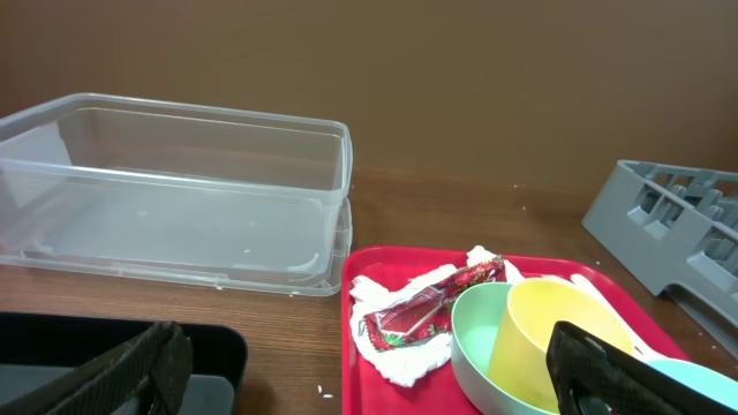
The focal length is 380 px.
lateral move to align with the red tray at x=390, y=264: Right: 0.9 inches
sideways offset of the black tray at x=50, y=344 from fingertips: Left: 8.1 inches
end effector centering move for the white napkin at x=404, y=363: Right: 1.0 inches; down: 6.2 inches
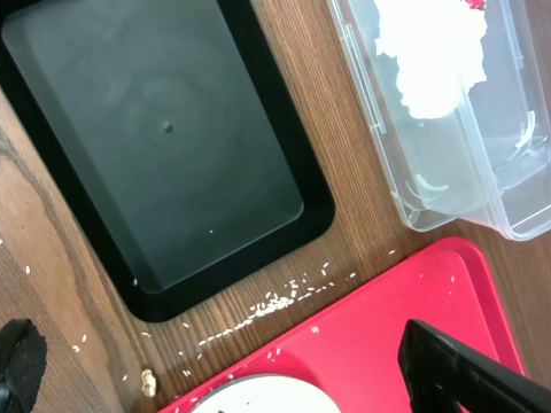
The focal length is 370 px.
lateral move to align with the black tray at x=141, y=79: Left: 2.6 inches
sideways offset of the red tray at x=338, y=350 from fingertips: Right: 4.6 inches
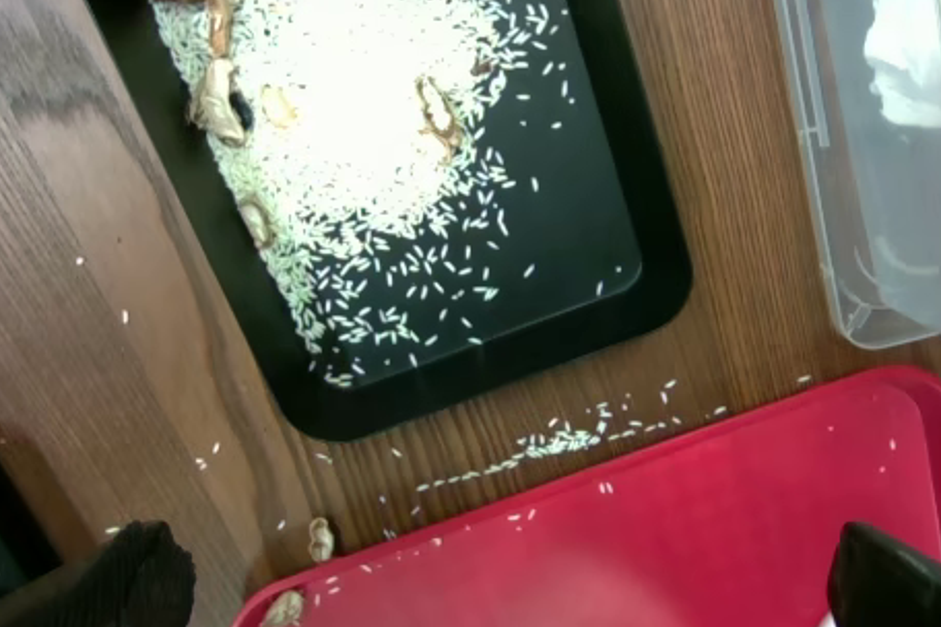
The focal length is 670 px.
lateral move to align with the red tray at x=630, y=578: Right: 2.6 inches
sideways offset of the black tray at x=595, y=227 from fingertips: Right: 1.6 inches
